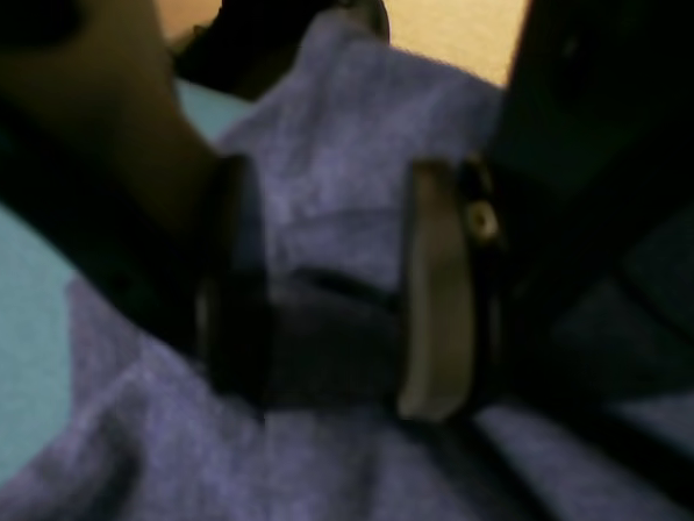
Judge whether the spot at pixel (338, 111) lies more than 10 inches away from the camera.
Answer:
Nope
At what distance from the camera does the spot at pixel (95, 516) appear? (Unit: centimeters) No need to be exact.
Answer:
13 centimeters
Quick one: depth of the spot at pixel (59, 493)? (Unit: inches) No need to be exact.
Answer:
5 inches
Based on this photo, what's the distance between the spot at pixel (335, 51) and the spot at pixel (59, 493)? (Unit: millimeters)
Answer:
116 millimeters
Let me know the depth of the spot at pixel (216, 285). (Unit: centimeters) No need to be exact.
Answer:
9 centimeters
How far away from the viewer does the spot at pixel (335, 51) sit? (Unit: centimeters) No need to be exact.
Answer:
15 centimeters
